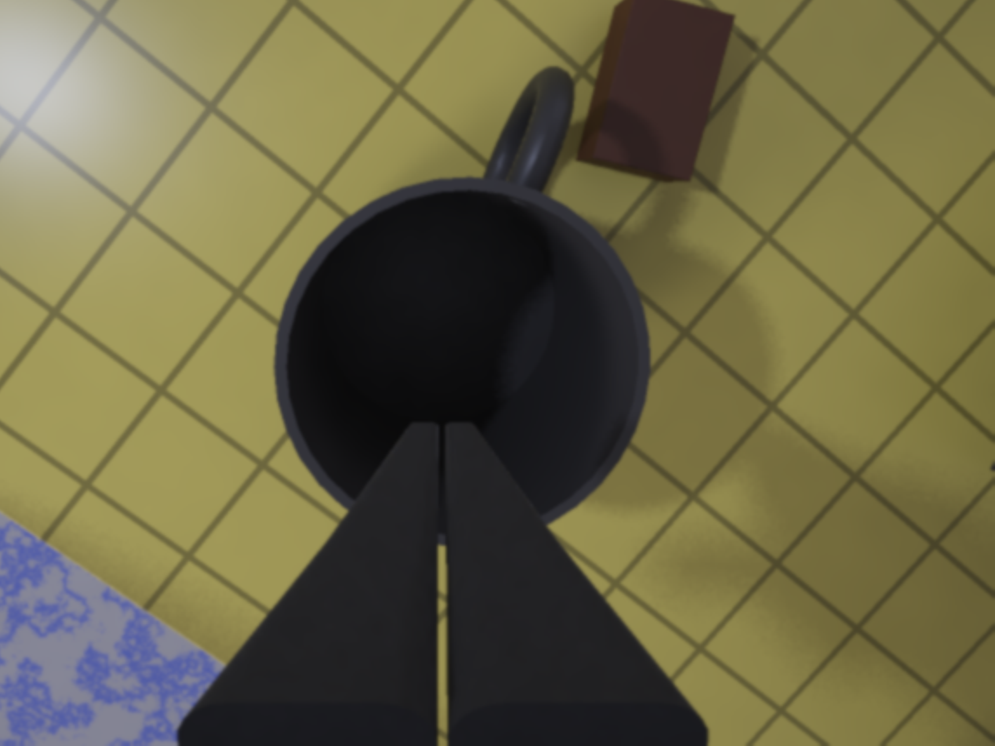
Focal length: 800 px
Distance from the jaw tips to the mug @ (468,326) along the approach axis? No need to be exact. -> 15 centimeters
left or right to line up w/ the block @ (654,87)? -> right
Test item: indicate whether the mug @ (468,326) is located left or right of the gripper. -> right
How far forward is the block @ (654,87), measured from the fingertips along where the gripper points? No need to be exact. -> 16 centimeters
